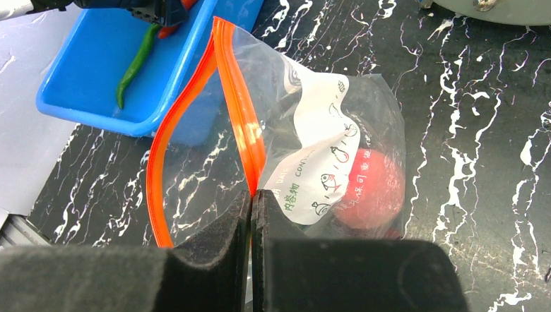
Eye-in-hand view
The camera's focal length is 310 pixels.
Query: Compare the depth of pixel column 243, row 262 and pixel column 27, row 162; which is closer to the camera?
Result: pixel column 243, row 262
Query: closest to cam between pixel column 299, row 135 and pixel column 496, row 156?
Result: pixel column 299, row 135
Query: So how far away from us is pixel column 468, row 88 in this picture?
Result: 35 cm
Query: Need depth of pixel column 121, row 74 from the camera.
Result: 59 cm
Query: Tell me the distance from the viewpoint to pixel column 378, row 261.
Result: 3 cm
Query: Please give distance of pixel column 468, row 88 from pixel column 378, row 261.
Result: 39 cm
